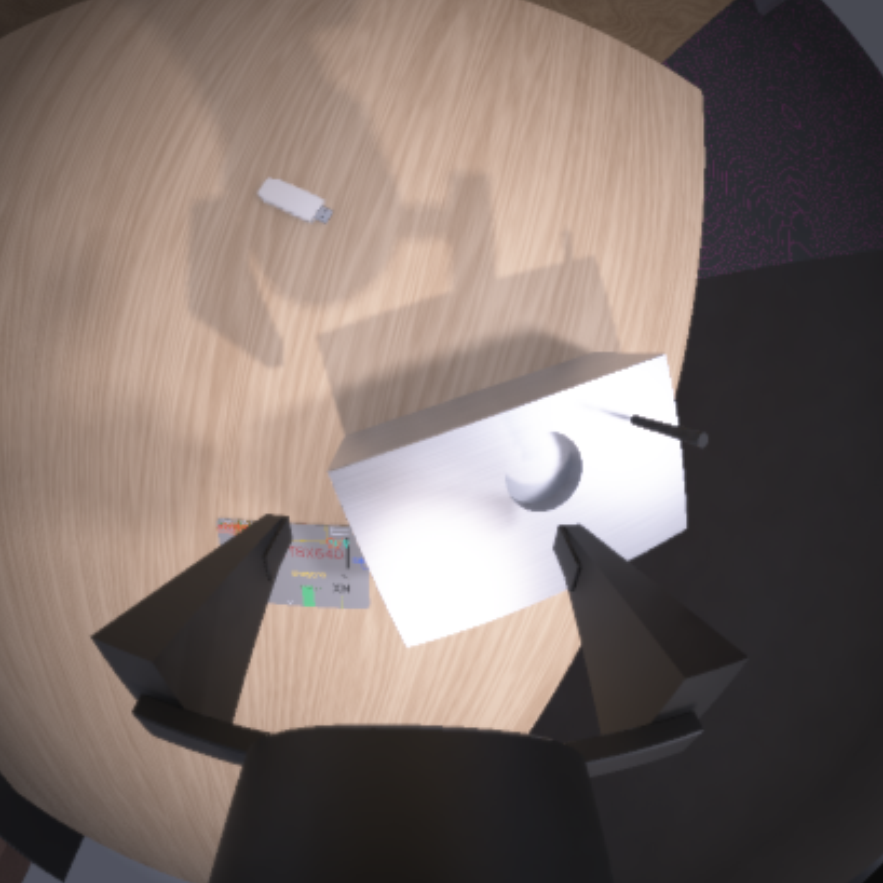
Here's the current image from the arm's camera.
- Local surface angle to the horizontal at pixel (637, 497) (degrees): 0 deg
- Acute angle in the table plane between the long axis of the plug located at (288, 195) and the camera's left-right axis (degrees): 30 deg
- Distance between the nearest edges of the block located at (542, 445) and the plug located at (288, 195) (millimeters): 103 mm
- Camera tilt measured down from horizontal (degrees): 75 deg
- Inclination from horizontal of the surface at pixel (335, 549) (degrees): 0 deg
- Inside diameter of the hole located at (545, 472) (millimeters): 32 mm
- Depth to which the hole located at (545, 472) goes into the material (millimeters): 10 mm
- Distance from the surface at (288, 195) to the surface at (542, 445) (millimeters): 167 mm
